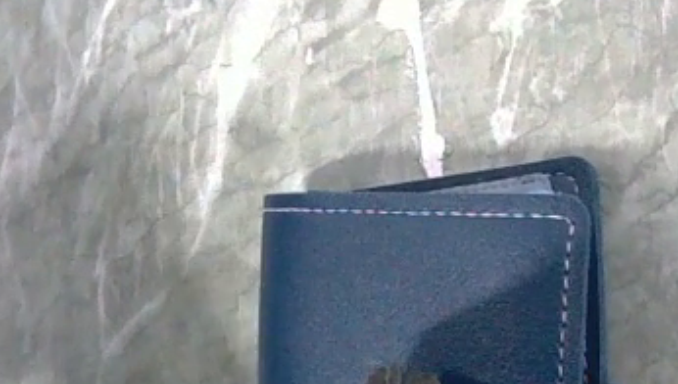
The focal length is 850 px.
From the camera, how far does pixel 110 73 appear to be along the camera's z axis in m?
0.246

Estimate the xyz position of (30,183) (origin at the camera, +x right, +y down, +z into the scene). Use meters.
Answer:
(-0.090, -0.002, 0.264)

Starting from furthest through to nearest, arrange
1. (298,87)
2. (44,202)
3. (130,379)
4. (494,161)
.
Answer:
(44,202) > (130,379) > (298,87) > (494,161)

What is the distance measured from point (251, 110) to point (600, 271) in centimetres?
10.0

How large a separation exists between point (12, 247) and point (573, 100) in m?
0.179

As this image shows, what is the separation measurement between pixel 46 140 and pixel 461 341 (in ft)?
0.538

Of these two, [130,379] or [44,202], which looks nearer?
[130,379]

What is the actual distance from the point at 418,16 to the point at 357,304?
2.67 inches

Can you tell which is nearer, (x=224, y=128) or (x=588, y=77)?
(x=588, y=77)

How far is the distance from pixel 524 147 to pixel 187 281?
9.6 centimetres

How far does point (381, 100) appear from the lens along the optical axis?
18.8cm

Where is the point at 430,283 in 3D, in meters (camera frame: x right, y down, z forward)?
(0.016, 0.016, 0.145)

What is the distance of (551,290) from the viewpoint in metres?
0.135

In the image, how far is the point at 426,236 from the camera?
5.78 inches

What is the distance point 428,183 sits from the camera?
0.565 ft

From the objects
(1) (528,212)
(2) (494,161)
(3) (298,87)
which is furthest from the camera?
(3) (298,87)

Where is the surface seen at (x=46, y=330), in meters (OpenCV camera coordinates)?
(-0.083, 0.040, 0.252)

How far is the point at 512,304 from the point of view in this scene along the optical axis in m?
0.138

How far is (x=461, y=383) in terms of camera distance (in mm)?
142

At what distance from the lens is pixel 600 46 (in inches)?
6.25

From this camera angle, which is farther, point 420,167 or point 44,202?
point 44,202

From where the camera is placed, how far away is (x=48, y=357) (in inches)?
9.83

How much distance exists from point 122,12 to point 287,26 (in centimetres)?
6.1
